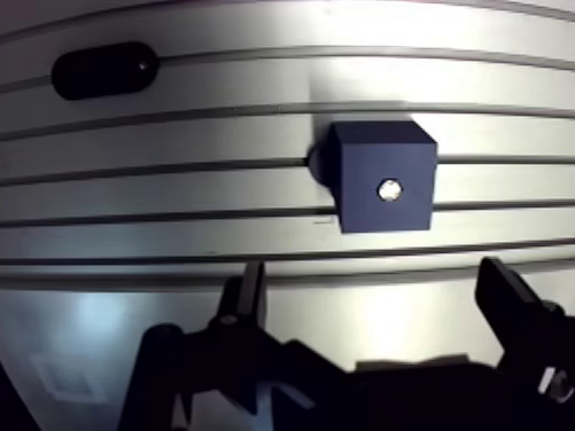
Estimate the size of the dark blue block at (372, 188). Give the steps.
Actual size ≈ 9.5 cm
Edges: (372, 120), (372, 232)
Apparent size = 232 - 120 = 112 px
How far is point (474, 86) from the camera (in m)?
0.364
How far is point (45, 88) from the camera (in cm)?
35.5
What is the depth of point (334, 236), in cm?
43.3
